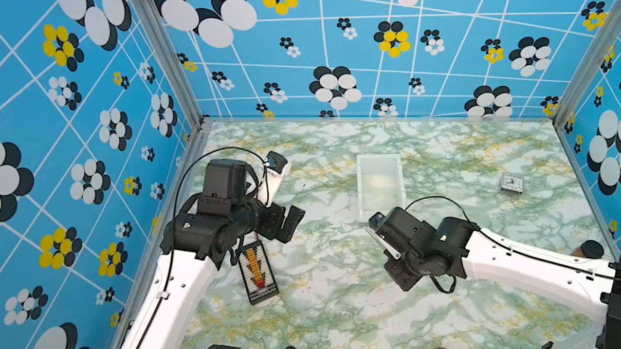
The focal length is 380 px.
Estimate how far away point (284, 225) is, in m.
0.68
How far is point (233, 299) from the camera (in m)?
0.87
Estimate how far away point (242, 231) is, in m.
0.61
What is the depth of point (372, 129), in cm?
120.4
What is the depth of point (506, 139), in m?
1.17
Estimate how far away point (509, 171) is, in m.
1.09
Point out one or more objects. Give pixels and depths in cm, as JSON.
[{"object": "small silver square object", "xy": [512, 182], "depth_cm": 104.2}]
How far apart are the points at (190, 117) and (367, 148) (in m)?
0.58
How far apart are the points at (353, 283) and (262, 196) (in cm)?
35.3
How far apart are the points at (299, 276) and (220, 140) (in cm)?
51.9
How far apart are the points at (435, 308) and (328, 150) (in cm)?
53.6
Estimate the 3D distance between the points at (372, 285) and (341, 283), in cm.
7.4
